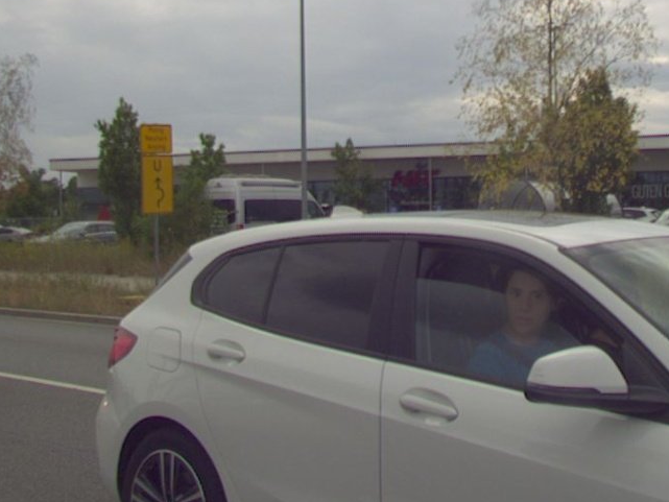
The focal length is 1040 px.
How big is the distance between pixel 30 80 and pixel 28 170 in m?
2.77

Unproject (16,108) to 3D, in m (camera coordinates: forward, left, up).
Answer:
(30.19, 9.12, 4.02)

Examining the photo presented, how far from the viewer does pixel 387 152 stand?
71.4 meters

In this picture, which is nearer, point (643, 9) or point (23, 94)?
point (643, 9)

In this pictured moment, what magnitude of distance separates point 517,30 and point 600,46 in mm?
1570

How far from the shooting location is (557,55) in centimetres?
1912

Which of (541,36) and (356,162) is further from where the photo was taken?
(356,162)

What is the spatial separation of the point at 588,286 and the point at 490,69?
16.0 m

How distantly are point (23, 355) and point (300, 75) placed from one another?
20.1 meters

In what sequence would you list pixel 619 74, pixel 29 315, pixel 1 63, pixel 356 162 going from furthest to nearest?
pixel 356 162 → pixel 1 63 → pixel 619 74 → pixel 29 315

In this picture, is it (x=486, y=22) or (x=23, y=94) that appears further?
(x=23, y=94)

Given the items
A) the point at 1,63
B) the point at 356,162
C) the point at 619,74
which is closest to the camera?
the point at 619,74

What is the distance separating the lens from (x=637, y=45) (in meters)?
18.8

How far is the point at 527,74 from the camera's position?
1803 centimetres

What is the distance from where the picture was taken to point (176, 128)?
52.5 ft

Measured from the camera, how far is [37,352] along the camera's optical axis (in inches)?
461

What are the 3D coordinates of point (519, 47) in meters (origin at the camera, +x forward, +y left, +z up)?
(19.17, -3.47, 3.71)

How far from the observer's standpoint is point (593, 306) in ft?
11.3

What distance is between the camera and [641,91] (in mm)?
18472

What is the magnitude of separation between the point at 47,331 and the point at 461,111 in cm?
876

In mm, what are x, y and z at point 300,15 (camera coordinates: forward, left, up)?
(30646, 993, 6808)

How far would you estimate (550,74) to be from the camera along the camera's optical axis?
1882 cm

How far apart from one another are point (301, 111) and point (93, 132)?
770 centimetres
